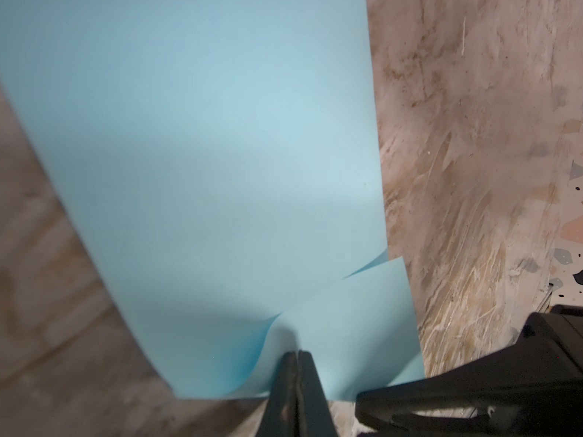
Question: Work out how much the end effector should move sideways and vertically to point at the paper at (193, 106). Answer in centimeters. Answer in a sentence.
Answer: Slide 2.5 centimetres left and 8.5 centimetres up.

Question: How much more must the gripper move forward for its fingers to be level with the paper at (193, 106)? Answer in centimeters. Answer in a sentence.
Answer: It's 0.6 centimetres.

